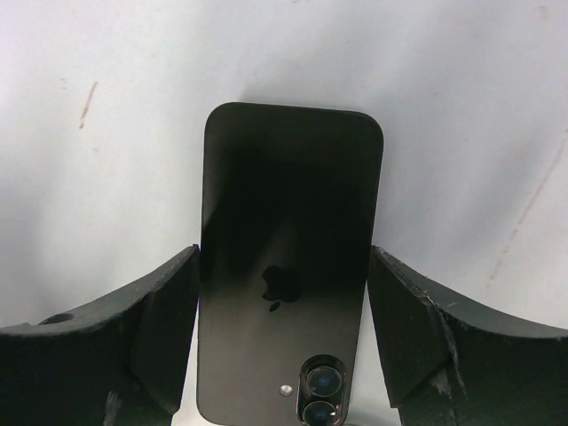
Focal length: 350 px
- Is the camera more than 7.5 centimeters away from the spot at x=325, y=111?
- Yes
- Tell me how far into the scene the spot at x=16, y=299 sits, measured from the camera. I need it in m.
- Around 0.211 meters
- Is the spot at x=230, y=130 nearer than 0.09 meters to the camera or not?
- No
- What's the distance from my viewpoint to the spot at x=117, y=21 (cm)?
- Around 16.5 centimeters
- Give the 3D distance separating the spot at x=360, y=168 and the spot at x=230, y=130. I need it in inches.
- Around 2.1 inches
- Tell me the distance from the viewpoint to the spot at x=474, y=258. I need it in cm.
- Around 14.2 centimeters
